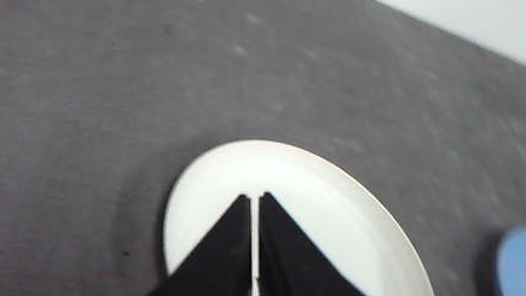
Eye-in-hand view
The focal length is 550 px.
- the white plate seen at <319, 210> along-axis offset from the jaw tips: 26 centimeters
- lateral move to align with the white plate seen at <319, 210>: right: 5 centimeters
